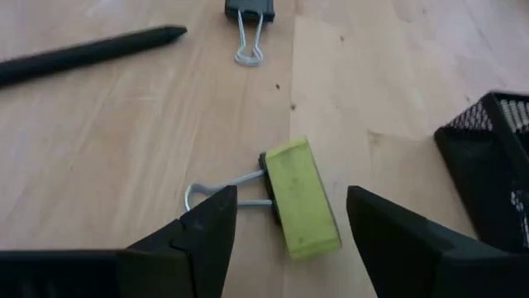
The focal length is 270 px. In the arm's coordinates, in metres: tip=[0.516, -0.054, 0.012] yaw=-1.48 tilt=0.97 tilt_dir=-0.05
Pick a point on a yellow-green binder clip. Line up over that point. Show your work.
Yellow-green binder clip: pixel (300, 197)
Spot straight below the gripper: (291, 196)
Offset right in the picture ~ 0.002 m
Offset up in the picture ~ -0.002 m
Picture right, in the arm's axes = (cos(yaw), sin(yaw)) = (cos(-1.48), sin(-1.48)) = (0.091, -0.996)
Picture up, in the arm's axes = (-sin(yaw), cos(yaw)) = (0.996, 0.091)
Move = offset right * picture right + offset up * picture up = 0.002 * (0.091, -0.996) + (-0.002) * (0.996, 0.091) = (-0.002, -0.002) m
Goal = tip + move = (0.516, -0.054) + (-0.002, -0.002) = (0.514, -0.056) m
Distance to move = sqrt((-0.002)**2 + (-0.002)**2) = 0.003 m
Already lined up (within 0.02 m)? 0.003 < 0.02, so yes
